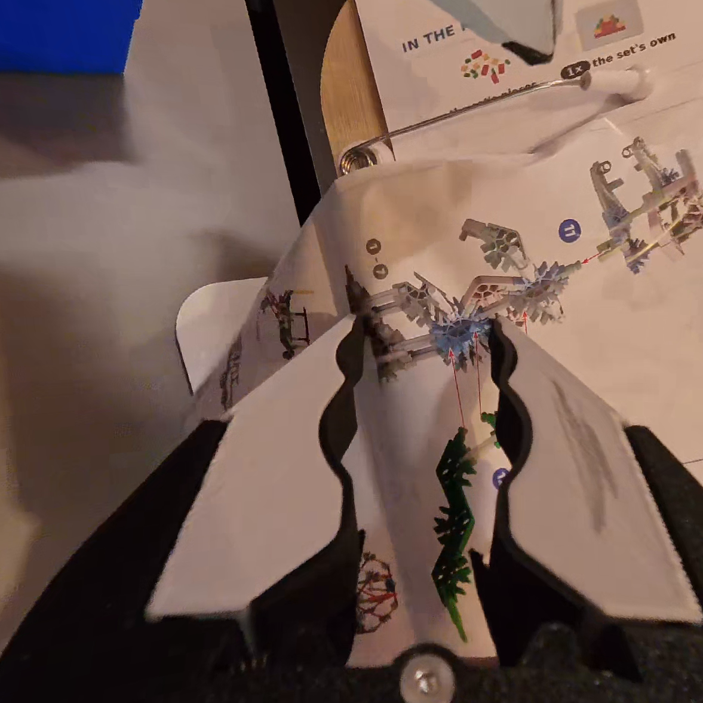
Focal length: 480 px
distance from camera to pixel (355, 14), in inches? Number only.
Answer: 6.9
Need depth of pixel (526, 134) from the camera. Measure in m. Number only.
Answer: 0.154
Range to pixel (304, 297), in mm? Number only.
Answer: 159
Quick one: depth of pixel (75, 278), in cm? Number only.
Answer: 28.6
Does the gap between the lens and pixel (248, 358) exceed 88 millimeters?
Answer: yes
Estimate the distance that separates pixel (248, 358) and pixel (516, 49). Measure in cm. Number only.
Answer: 12.2
